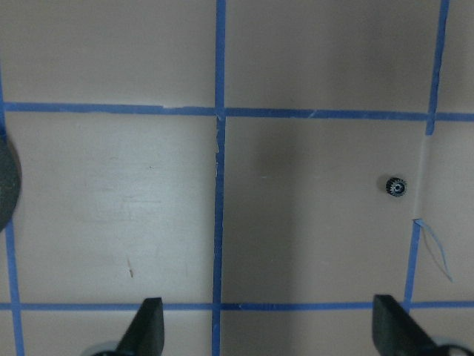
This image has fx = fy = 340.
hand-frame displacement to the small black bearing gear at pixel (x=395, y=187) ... 17 centimetres right, 2 centimetres up, 25 centimetres forward
